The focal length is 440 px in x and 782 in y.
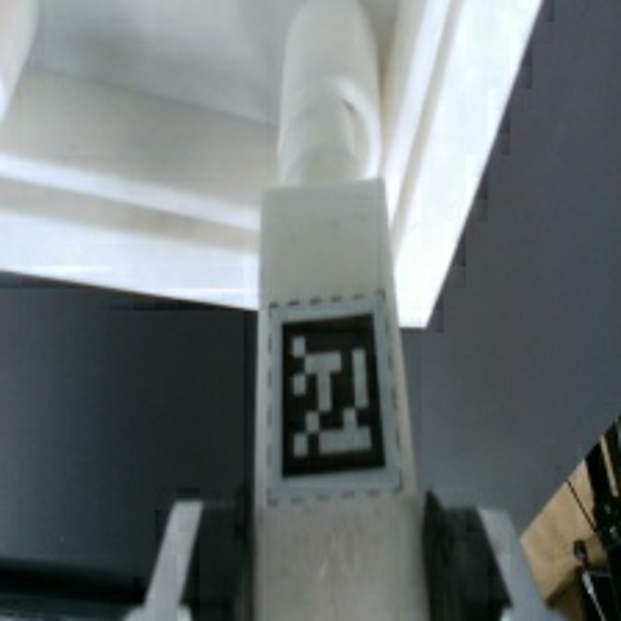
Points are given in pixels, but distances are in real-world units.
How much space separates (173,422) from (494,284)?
0.197 metres

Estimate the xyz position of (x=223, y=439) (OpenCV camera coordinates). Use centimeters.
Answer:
(-6.1, 5.0, 29.1)

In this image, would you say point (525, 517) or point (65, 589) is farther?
point (65, 589)

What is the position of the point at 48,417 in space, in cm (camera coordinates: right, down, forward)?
(-16.9, 4.0, 27.8)

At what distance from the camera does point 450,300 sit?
22.3cm

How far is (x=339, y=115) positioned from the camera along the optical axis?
0.376ft

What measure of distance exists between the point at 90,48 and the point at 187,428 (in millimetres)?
161

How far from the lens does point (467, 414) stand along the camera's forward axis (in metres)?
0.274

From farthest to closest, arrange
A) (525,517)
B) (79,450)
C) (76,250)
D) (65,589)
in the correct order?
(65,589)
(525,517)
(79,450)
(76,250)

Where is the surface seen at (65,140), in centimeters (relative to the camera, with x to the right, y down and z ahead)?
(-8.5, -3.2, 15.0)

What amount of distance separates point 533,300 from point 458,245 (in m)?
0.049

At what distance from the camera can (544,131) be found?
17.4cm

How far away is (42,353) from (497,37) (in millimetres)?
245

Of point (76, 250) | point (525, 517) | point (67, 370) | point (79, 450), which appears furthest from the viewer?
point (525, 517)

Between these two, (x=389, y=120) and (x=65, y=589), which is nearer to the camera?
(x=389, y=120)

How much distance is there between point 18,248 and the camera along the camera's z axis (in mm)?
162

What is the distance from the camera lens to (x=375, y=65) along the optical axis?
146 mm

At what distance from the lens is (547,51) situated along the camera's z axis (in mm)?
158

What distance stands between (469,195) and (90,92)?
13.6 centimetres

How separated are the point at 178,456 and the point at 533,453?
0.241 meters

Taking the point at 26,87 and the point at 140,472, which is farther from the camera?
the point at 140,472

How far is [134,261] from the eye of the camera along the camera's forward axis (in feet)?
0.538

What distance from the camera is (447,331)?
9.23 inches
